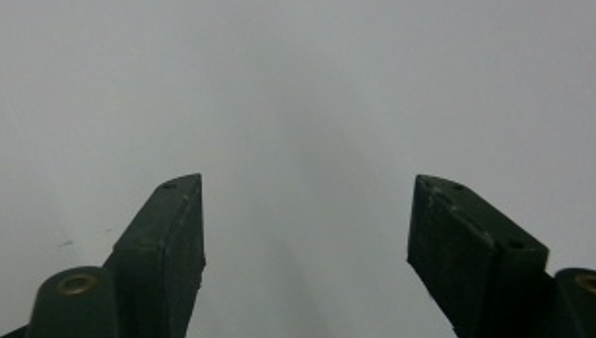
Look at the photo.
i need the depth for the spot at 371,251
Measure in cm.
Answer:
I'd estimate 21.7cm.
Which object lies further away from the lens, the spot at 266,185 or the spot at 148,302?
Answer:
That would be the spot at 266,185.
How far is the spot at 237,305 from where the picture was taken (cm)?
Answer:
Close to 19.3cm.
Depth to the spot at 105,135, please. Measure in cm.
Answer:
I'd estimate 19.8cm.
